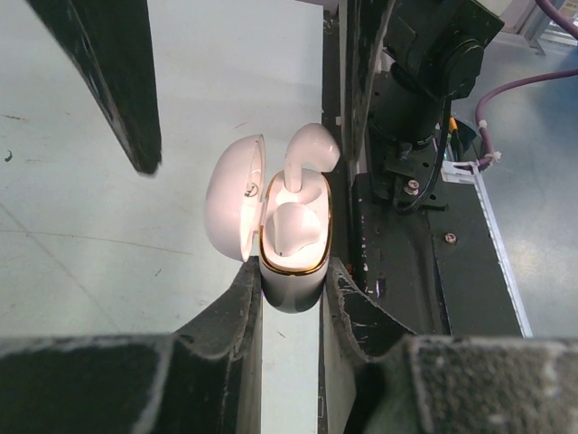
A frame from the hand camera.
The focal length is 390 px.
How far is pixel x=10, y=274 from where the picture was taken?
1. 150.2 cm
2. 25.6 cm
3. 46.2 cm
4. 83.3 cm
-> 2. 25.6 cm
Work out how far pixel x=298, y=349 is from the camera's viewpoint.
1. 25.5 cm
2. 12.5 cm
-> 1. 25.5 cm
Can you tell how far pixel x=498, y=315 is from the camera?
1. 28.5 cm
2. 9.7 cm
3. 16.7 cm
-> 1. 28.5 cm
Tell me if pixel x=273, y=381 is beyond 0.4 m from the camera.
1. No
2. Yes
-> 1. No
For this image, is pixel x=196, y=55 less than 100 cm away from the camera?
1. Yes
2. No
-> 1. Yes
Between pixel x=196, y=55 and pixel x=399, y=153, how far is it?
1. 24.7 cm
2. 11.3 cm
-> 1. 24.7 cm
